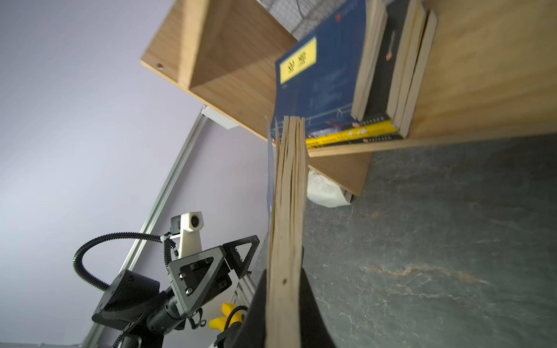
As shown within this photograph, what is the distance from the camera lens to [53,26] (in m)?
0.510

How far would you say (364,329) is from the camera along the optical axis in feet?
1.154

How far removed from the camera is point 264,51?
0.352 metres

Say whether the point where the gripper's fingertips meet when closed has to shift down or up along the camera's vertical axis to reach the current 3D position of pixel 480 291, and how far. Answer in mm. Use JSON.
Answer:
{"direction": "down", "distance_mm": 104}

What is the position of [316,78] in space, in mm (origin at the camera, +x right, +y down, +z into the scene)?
(47, -109, 256)

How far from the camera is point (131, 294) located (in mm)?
289

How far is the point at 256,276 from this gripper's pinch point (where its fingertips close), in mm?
682

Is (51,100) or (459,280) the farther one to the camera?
(51,100)

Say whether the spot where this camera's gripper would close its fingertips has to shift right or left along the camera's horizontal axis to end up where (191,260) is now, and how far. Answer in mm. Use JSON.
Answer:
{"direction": "left", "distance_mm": 121}

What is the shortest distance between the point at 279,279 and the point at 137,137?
2.293ft

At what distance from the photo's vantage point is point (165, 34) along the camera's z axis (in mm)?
273

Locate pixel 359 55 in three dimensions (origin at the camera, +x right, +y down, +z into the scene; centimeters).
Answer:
(8.3, -11.2, 20.7)

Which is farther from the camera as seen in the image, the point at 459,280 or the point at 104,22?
the point at 104,22

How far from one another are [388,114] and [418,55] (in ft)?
0.272

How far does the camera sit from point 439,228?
32.1 centimetres

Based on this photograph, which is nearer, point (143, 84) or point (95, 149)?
point (95, 149)

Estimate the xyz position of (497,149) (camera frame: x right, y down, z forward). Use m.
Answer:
(0.334, -0.026, 0.301)

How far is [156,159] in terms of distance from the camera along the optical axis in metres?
0.619

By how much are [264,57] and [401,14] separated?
21.7 centimetres

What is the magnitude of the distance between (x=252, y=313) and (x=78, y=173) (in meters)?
0.728

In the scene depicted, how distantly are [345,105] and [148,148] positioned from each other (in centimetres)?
63.0

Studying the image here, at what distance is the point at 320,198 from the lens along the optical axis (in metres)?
0.517

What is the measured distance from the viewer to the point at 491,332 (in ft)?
0.783

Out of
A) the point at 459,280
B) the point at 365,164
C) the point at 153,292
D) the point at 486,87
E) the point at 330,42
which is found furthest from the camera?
the point at 365,164

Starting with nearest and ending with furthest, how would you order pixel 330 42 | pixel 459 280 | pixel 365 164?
pixel 330 42
pixel 459 280
pixel 365 164

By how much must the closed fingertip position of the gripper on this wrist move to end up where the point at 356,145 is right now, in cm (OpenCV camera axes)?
(9.6, -7.7, 15.4)

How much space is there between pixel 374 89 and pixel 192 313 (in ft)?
1.154
